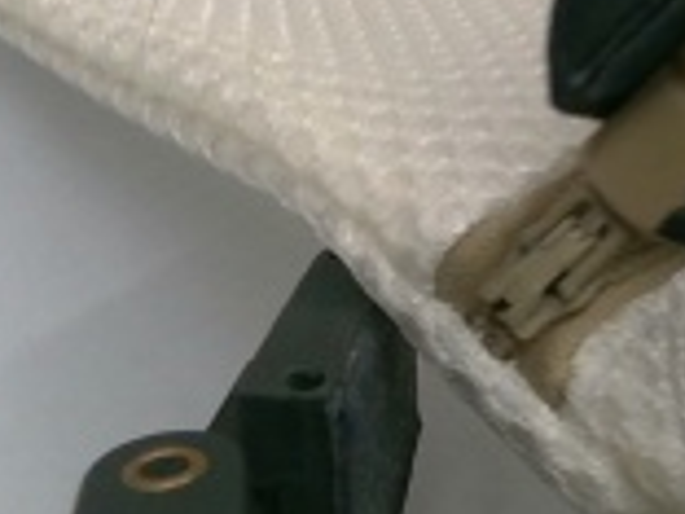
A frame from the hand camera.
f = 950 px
delta depth the surface at column 111, row 423 vs the surface at column 577, row 46 (centimetres)? Reply in plain English.
Answer:
By about 5.5 cm.
delta depth the surface at column 6, row 498 vs the surface at column 498, row 270 (centimetres)? Reply in plain English.
Answer:
By about 3.6 cm.
delta depth the surface at column 2, row 235 vs the surface at column 111, row 494 (centimetres)? Reply in plain English.
Answer:
By about 6.5 cm.
How far from the camera would you say the surface at column 116, row 362 is (centimetres)? Reply in plain English.
Answer:
That's 11.9 cm.
How far are the surface at column 2, row 235 and the surface at column 111, row 423 from each other (centimetres)? Reply in plain English.
Answer:
It's about 2.8 cm.
what is distance between the surface at column 111, row 494 and the surface at column 498, row 270
Measure in centimetres. Reply in plain English.
Answer:
That's roughly 3.1 cm.
